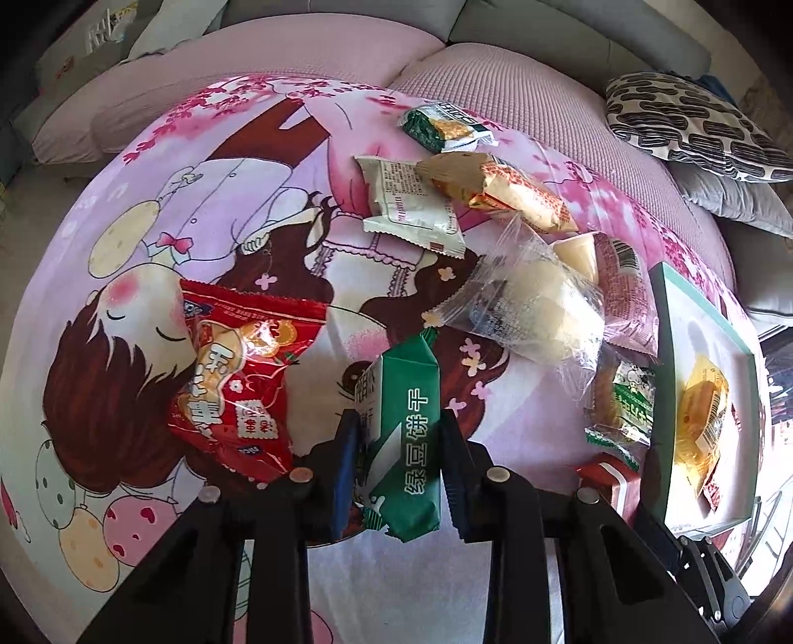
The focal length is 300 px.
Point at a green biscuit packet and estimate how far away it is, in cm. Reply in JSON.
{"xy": [397, 394], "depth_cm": 10.8}
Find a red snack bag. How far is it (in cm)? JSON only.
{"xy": [229, 412], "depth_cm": 10.4}
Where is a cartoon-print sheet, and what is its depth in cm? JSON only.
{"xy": [243, 188], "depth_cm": 16.4}
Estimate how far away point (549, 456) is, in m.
0.148
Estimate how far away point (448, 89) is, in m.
0.291
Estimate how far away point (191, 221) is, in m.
0.149
